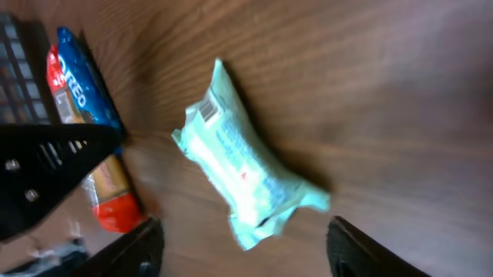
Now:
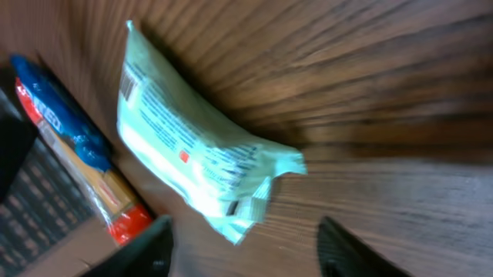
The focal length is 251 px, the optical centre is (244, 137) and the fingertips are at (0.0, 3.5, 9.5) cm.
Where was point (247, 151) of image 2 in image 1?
[294, 185]
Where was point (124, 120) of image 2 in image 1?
[196, 133]
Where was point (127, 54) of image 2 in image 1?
[213, 85]
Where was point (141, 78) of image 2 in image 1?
[224, 109]
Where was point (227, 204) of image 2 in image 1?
[262, 218]
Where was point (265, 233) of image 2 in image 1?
[265, 246]
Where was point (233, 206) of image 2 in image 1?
[263, 220]
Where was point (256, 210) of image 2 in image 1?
[277, 226]
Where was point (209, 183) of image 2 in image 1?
[258, 200]
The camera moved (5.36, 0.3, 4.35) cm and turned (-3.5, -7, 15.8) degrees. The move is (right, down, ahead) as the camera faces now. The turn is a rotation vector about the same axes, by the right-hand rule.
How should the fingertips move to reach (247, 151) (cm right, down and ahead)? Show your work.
In image 1: (294, 185)
Lens distortion: small
Corrected for the turn = (294, 185) rotated by (3.5, 7, -15.8) degrees = (335, 151)
Parallax in x = 335 − 247 = 88 px
Pixels from centre = 335 − 244 = 91 px
Depth = (focal length × move right − pixels from centre × move ahead) / parallax = (251 × 5.36 − 91 × 4.35) / 88 = (1345.36 − 395.85) / 88 = 949.51 / 88 = 10.8 cm
Right of the camera = (x − centre x) × depth / focal length = (247 − 244) × 10.8 / 251 = 0.1 cm
Down from the camera = (y − centre y) × depth / focal length = (151 − 137) × 10.8 / 251 = 0.6 cm
Offset = (right, down, depth) − fingertips = (0.1, 0.6, 10.8) − (0.0, 3.5, 9.5) = (0.1, -2.9, 1.3) cm
Between the fingers? no
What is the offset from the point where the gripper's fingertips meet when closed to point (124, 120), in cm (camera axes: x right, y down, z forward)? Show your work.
In image 1: (196, 133)
Lens distortion: small
Corrected for the turn = (196, 133) rotated by (3.5, 7, -15.8) degrees = (225, 127)
Parallax in x = 225 − 124 = 101 px
Pixels from centre = 225 − 244 = -19 px
Depth = (focal length × move right − pixels from centre × move ahead) / parallax = (251 × 5.36 − (-19) × 4.35) / 101 = (1345.36 − (-82.65)) / 101 = 1428.01 / 101 = 14.1 cm
Right of the camera = (x − centre x) × depth / focal length = (124 − 244) × 14.1 / 251 = -6.7 cm
Down from the camera = (y − centre y) × depth / focal length = (120 − 137) × 14.1 / 251 = -1.0 cm
Offset = (right, down, depth) − fingertips = (-6.7, -1.0, 14.1) − (0.0, 3.5, 9.5) = (-6.7, -4.5, 4.6) cm
Between the fingers? no
